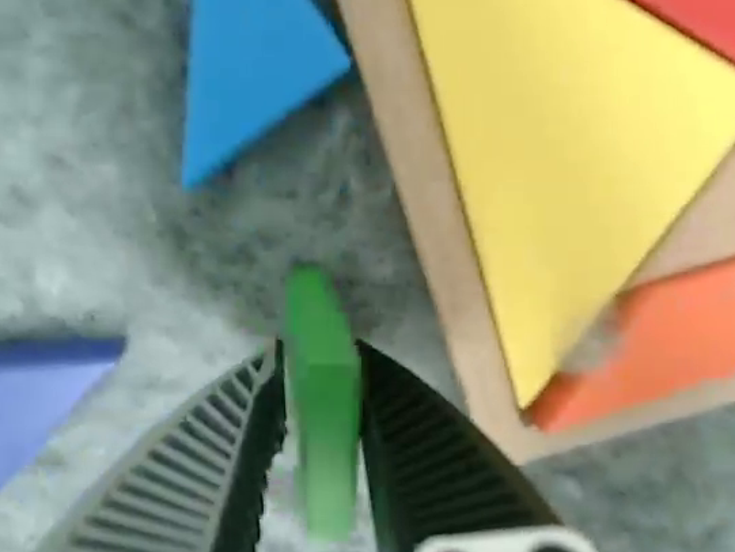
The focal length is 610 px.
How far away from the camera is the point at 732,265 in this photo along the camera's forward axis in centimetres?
11.2

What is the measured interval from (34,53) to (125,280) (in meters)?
0.041

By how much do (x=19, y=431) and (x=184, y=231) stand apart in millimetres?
52

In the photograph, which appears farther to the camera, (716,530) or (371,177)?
(716,530)

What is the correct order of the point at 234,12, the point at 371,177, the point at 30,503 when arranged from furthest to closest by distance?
the point at 30,503, the point at 371,177, the point at 234,12

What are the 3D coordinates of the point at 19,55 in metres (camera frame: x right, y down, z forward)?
(-0.056, -0.035, 0.098)

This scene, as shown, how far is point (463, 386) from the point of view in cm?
12.1

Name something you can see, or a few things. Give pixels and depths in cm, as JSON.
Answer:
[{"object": "light blue triangle", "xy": [250, 60], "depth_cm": 9.3}]

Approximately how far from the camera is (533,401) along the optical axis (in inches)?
4.92

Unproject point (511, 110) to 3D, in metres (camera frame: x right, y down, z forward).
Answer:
(0.023, -0.026, 0.099)

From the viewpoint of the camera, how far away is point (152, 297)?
116mm

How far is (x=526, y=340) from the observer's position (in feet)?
0.386

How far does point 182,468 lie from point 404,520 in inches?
1.31

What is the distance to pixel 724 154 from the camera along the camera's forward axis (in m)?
0.105

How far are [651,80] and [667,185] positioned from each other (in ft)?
0.060

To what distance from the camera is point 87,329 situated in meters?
0.118

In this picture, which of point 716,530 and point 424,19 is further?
point 716,530

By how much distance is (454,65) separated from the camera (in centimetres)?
9.5
